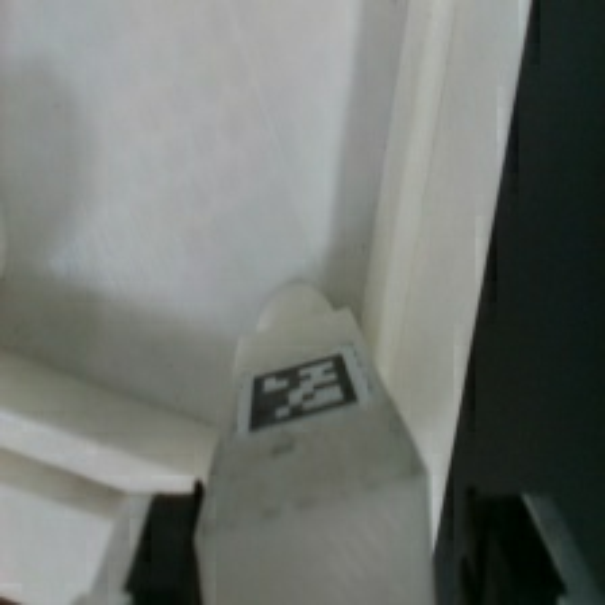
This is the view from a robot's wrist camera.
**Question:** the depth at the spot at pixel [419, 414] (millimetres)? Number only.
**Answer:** 131

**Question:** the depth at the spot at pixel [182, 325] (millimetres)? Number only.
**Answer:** 148

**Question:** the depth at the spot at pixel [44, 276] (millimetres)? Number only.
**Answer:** 144

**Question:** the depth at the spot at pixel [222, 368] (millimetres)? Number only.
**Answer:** 151

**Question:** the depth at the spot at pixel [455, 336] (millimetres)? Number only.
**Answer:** 129

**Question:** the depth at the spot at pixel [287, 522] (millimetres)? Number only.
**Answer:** 58

